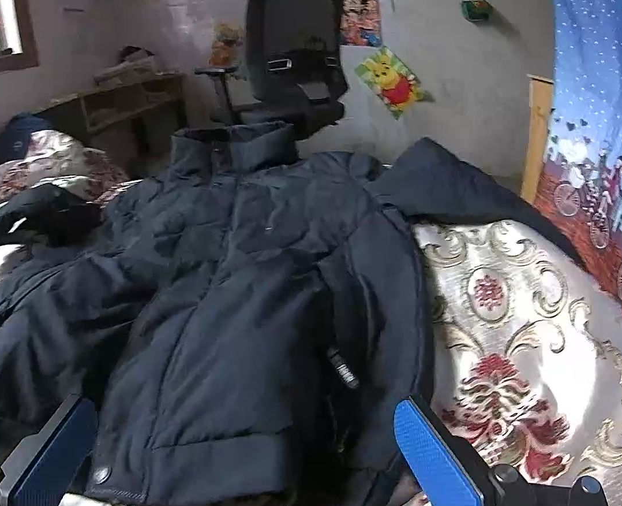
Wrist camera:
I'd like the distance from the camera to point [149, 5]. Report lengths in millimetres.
1601 mm.
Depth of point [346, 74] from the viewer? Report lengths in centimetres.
187.5 cm.
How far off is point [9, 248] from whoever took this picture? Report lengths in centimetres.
37.2 cm.
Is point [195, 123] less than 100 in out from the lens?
Yes.
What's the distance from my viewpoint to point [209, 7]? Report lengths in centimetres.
165.4 cm.
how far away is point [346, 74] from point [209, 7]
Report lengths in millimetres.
887 mm.
